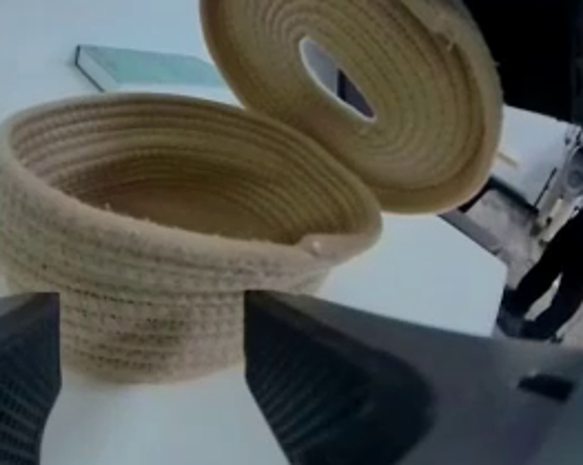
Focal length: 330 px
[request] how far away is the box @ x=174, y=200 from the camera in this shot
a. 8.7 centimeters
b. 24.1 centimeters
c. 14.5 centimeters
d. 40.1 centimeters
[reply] b. 24.1 centimeters
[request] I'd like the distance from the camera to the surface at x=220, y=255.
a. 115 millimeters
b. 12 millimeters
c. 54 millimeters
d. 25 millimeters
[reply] a. 115 millimeters
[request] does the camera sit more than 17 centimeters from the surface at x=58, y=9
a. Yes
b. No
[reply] a. Yes
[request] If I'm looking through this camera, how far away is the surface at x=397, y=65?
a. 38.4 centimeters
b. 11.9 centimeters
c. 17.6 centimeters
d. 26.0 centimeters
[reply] c. 17.6 centimeters
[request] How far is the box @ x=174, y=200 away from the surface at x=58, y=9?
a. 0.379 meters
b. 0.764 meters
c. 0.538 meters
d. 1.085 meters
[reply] a. 0.379 meters
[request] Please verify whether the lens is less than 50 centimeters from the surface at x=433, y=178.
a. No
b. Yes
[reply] b. Yes
